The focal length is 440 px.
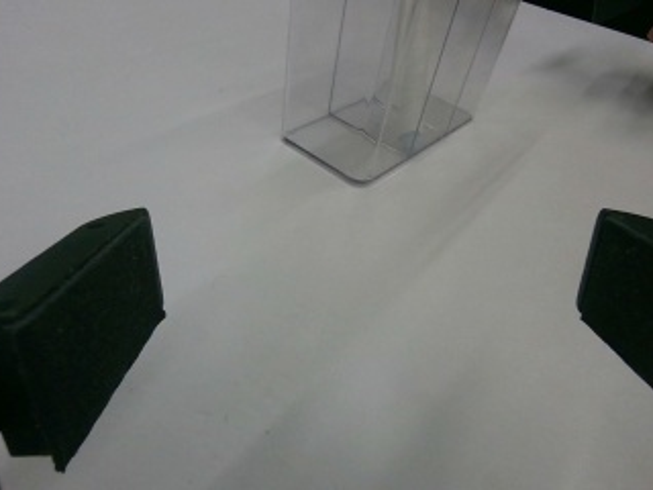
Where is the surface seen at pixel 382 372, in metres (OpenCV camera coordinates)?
(0.019, 0.042, 0.147)

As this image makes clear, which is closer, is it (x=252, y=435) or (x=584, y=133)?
(x=252, y=435)

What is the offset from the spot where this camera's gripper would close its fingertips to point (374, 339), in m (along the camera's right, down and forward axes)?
(0.004, 0.031, 0.045)

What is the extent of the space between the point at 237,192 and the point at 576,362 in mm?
156

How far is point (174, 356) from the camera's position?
0.143 metres

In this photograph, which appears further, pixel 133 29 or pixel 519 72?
pixel 519 72

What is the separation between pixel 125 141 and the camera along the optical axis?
0.228 metres

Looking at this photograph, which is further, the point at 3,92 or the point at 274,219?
the point at 3,92

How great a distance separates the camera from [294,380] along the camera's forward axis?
0.462 feet

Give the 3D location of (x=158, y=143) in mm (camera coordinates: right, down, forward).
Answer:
(-86, -52, 229)

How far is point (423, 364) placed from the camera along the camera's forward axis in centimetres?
15.1

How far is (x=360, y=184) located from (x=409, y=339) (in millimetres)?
93

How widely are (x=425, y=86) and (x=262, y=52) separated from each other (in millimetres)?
173

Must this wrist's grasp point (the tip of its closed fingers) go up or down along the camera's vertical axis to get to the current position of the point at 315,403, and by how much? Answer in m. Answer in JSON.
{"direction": "down", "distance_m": 0.047}

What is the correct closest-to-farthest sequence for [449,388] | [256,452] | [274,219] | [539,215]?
[256,452] < [449,388] < [274,219] < [539,215]

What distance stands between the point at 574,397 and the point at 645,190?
0.172 m

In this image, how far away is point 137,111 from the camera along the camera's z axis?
25.0 centimetres

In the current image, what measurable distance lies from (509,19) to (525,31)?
268mm

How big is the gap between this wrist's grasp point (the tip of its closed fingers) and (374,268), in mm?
72

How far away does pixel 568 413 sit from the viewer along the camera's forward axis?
0.143 metres

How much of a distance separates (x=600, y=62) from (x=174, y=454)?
49.0 cm

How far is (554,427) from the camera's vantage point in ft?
0.454

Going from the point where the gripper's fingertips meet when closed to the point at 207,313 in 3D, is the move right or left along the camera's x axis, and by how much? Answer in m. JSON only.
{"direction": "left", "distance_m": 0.054}

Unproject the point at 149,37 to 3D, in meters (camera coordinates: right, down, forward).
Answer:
(-0.131, -0.154, 0.330)

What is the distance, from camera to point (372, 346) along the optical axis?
0.154m

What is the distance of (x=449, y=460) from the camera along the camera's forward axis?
127mm

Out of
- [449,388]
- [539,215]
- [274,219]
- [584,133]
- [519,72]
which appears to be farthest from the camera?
[519,72]
